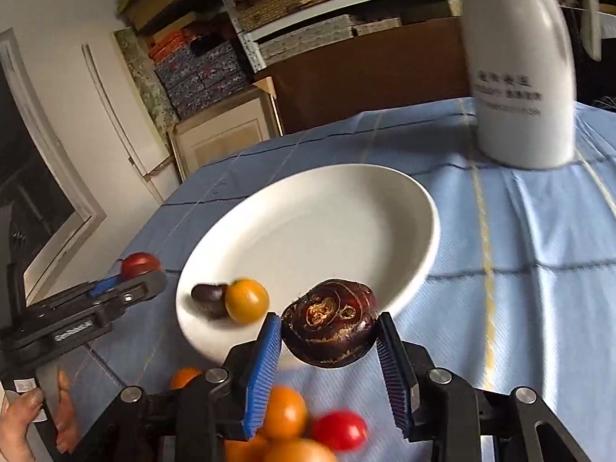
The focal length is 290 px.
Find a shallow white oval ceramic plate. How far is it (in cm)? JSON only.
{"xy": [366, 223], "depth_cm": 29.4}
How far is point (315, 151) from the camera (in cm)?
49.7
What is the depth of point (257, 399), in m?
0.072
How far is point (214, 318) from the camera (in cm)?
25.1
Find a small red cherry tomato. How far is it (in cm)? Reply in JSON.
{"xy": [342, 430], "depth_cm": 14.1}
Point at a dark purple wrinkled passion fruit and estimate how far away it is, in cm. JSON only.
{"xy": [328, 331], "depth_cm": 11.2}
